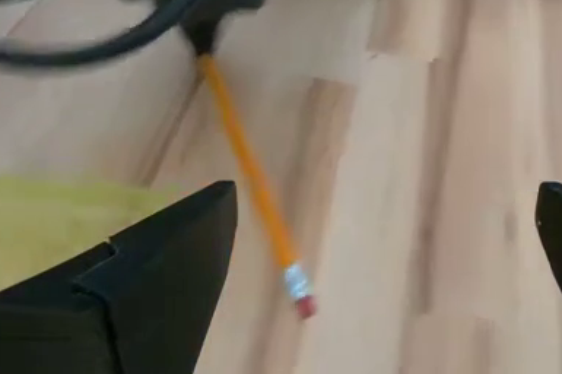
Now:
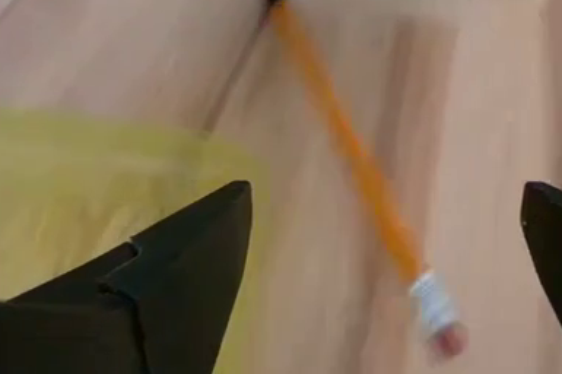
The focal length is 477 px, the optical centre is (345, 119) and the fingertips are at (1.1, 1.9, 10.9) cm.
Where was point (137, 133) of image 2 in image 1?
[88, 189]
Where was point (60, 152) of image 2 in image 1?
[23, 206]
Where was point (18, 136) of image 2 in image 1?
out of view
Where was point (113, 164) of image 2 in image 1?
[67, 214]
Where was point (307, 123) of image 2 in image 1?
[229, 174]
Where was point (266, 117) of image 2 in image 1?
[196, 171]
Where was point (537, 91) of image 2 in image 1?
[416, 142]
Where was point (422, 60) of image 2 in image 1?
[327, 115]
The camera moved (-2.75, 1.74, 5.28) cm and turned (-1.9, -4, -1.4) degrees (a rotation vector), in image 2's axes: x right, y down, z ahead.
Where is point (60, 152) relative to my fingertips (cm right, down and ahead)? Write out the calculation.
Match in image 1: (23, 206)
Lens distortion: small
Corrected for the turn = (23, 206) rotated by (1.9, 4, 1.4) degrees = (69, 179)
Parallax in y = 179 - 152 = 27 px
Pixels from centre = 179 - 119 = 60 px
Depth = (focal length * move down - pixels from centre * move ahead) / parallax = (477 * 1.74 - 60 * 5.28) / 27 = (829.98 - 316.8) / 27 = 513.18 / 27 = 19.0 cm
Right of the camera = (x - centre x) * depth / focal length = (60 - 345) * 19.0 / 477 = -11.4 cm
Down from the camera = (y - centre y) * depth / focal length = (152 - 119) * 19.0 / 477 = 1.3 cm
From the fingertips = (right, down, depth) - fingertips = (-11.4, 1.3, 19.0) - (1.1, 1.9, 10.9) = (-12.5, -0.6, 8.1) cm
Would closing now pinch that exact spot? no
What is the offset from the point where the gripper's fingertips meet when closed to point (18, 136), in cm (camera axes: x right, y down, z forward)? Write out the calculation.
Match in image 1: out of view, so can't triangulate
Depth by eye ~ 19.8 cm
Right of the camera = (x - centre x) * depth / focal length = (18 - 345) * 19.8 / 477 = -13.6 cm
Down from the camera = (y - centre y) * depth / focal length = (136 - 119) * 19.8 / 477 = 0.7 cm
From the fingertips = (right, down, depth) - fingertips = (-13.6, 0.7, 19.8) - (1.1, 1.9, 10.9) = (-14.7, -1.2, 8.9) cm
Would closing now pinch that exact spot? no
